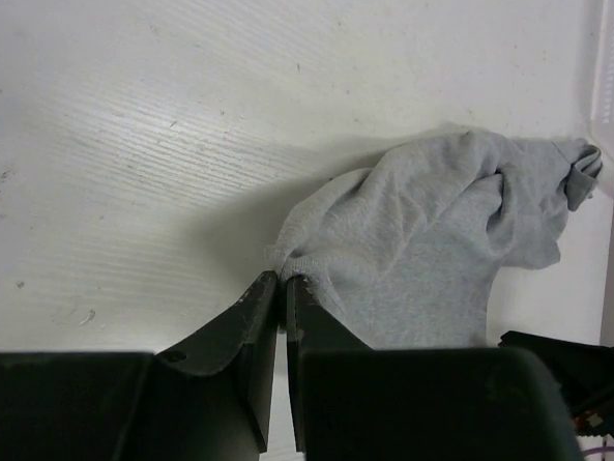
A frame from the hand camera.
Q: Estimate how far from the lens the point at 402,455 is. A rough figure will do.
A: About 3 centimetres.
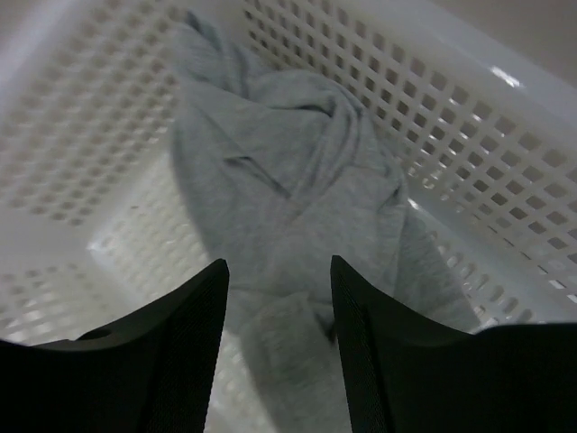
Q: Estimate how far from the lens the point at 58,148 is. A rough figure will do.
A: About 22 centimetres.
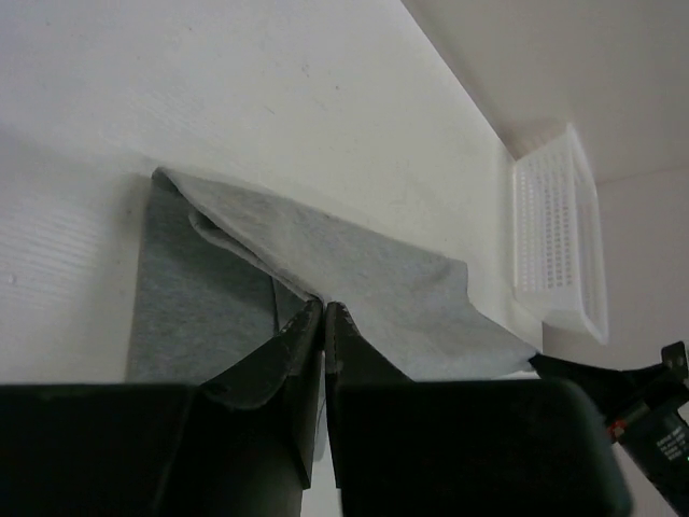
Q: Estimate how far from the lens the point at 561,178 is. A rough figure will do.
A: About 69 centimetres.
